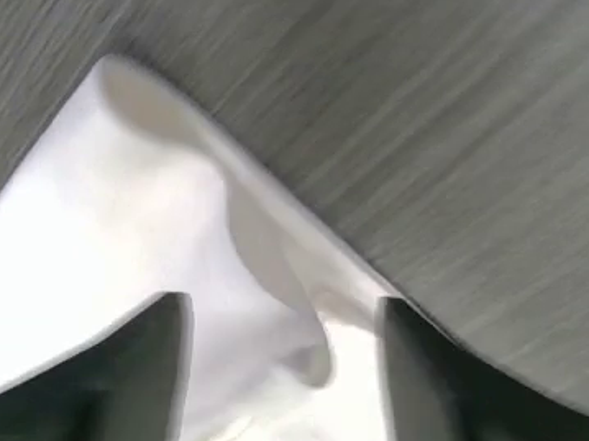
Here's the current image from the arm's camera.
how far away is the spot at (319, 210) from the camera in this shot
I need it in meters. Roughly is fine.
Maybe 0.19m.
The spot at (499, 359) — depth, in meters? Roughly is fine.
The camera is 0.20m from the spot at (499, 359).
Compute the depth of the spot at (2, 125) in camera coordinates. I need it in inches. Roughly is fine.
8in.
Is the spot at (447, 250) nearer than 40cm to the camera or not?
Yes
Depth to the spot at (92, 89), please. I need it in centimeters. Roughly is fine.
About 20cm from the camera.
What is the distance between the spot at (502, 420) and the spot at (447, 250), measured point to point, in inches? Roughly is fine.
5in
